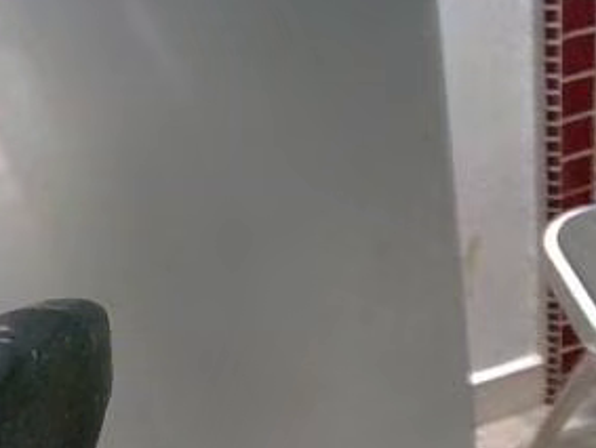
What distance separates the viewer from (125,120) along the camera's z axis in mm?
436

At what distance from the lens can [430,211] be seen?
1.753 ft

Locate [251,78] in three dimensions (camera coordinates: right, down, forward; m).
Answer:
(-0.024, -0.074, 0.454)

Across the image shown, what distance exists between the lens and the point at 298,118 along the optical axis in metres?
0.473

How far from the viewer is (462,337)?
59.0cm

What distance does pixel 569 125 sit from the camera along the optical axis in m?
1.014

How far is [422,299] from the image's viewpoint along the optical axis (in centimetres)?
56.2

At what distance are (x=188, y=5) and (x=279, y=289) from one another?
17.4 centimetres

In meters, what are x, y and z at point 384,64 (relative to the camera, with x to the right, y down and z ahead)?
(0.047, -0.086, 0.481)

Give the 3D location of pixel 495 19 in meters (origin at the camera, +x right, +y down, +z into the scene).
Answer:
(0.217, -0.222, 0.963)

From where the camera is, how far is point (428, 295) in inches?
22.16

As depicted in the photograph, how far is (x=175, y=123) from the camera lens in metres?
0.447

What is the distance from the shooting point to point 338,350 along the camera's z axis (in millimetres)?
552

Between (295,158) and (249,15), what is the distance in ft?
0.274
